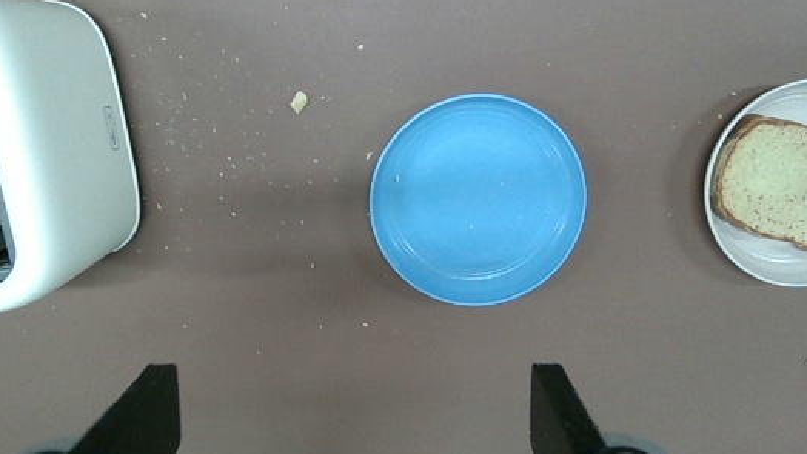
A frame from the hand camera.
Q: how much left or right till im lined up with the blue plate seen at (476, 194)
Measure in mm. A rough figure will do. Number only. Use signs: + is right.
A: 87
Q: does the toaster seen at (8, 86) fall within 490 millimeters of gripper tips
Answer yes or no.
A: Yes.
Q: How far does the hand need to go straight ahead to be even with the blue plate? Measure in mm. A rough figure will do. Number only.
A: 399
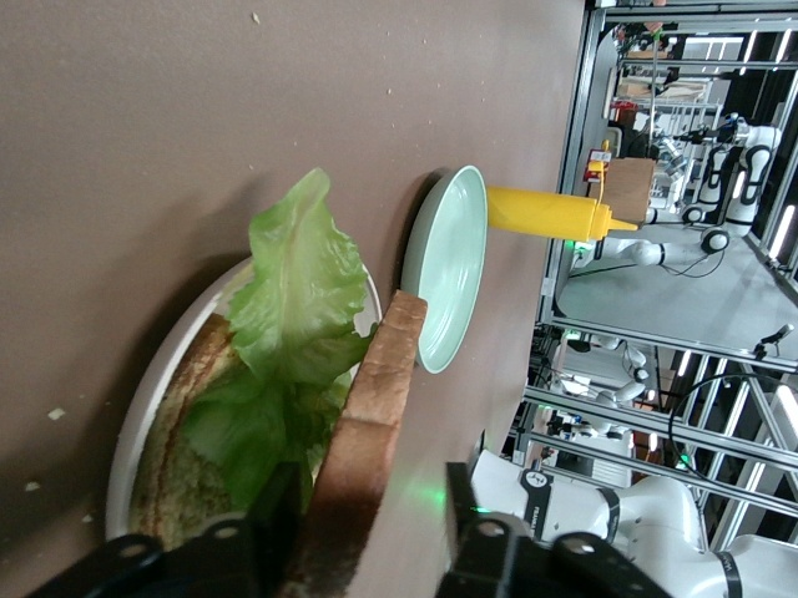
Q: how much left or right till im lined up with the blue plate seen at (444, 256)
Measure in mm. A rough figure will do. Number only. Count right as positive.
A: 52
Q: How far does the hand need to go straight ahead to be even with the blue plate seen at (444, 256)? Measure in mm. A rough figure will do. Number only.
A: 336
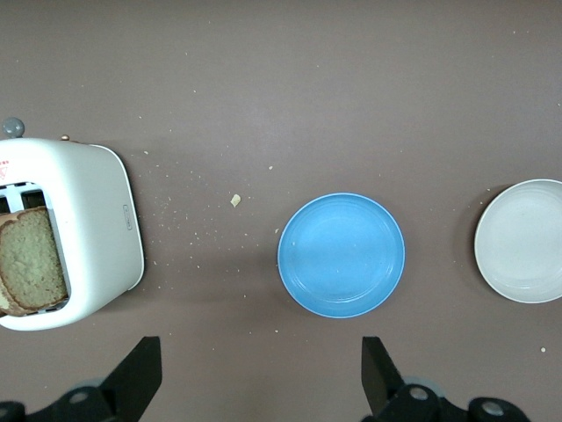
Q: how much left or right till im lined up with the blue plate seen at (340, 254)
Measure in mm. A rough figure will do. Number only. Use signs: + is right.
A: 100
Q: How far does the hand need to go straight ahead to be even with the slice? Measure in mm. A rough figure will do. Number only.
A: 222
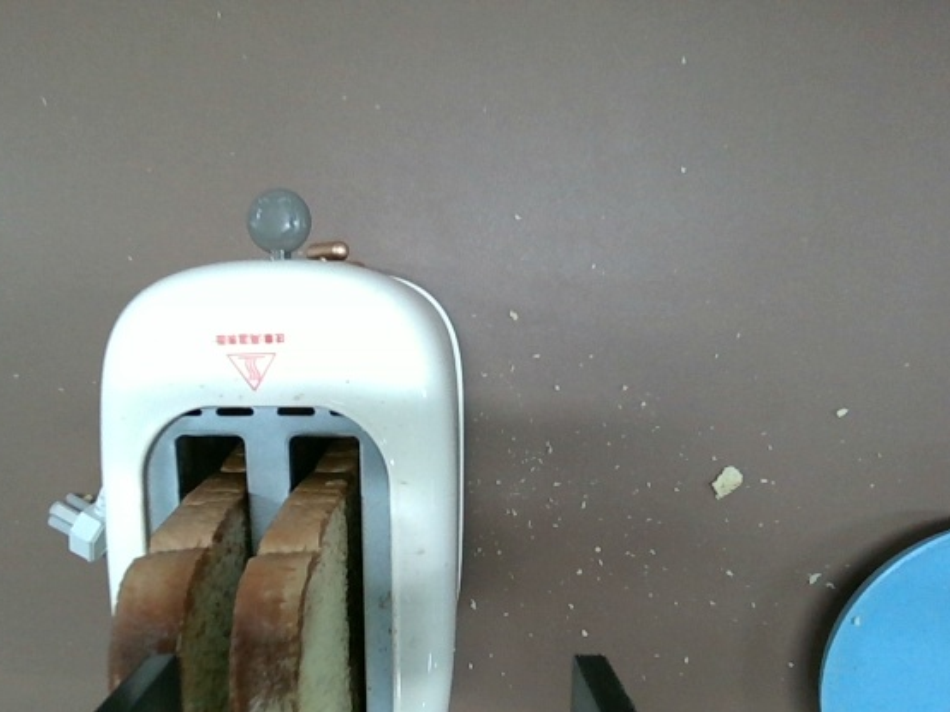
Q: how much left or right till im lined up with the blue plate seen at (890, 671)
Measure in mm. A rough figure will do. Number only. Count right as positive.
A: 292
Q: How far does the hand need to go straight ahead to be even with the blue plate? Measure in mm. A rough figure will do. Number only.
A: 221
